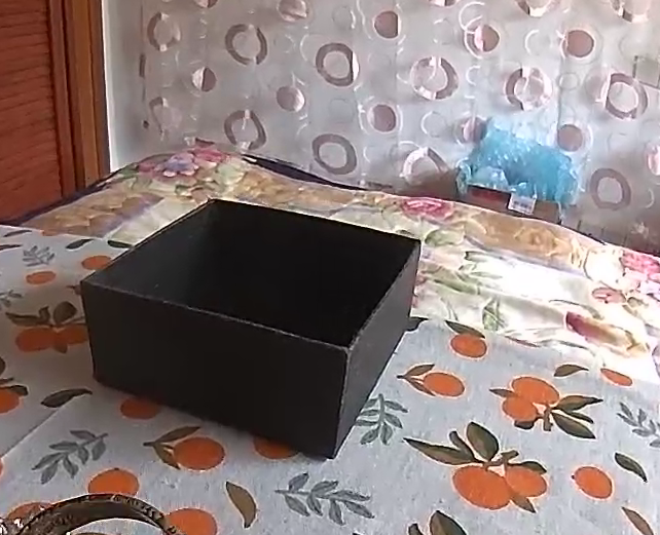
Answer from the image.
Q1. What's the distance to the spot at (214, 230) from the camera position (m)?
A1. That's 0.374 m.

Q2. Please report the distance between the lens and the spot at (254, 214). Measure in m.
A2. The camera is 0.369 m from the spot at (254, 214).

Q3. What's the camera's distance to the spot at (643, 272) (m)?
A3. Roughly 1.284 m.

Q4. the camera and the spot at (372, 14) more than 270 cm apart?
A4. Nope.

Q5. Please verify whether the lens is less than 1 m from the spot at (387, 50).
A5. Nope.

